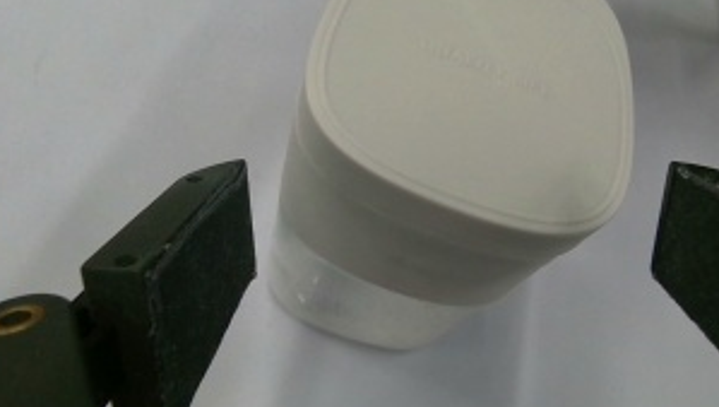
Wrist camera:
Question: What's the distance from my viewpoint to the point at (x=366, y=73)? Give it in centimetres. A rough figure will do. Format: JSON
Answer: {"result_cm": 11}

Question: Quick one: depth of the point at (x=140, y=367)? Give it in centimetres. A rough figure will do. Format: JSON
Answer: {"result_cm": 7}

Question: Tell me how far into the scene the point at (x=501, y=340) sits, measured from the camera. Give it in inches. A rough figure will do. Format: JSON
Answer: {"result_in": 8}

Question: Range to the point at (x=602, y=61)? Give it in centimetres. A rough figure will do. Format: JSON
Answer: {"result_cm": 12}

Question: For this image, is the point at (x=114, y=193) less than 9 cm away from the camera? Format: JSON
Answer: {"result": false}

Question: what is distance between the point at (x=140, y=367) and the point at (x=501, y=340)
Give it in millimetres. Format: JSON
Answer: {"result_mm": 162}

